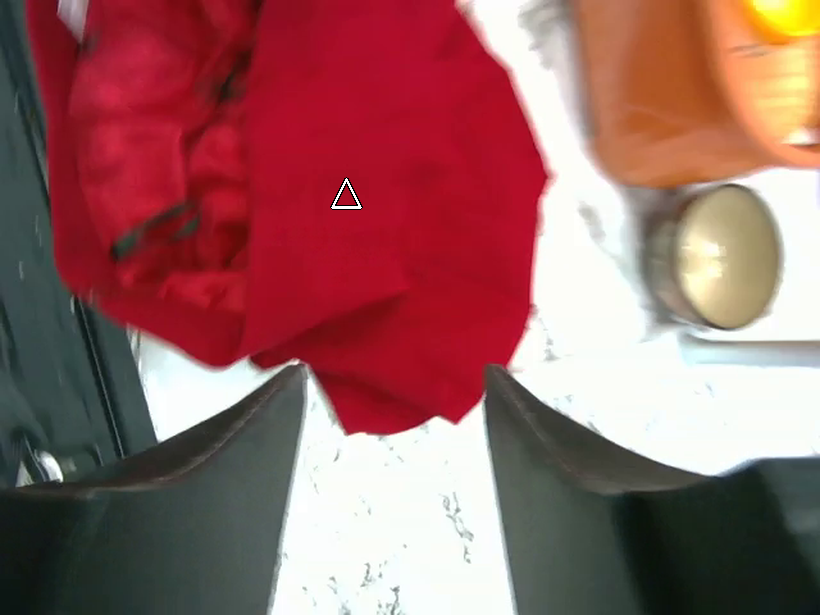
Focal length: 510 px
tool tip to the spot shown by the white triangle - 18.9cm.
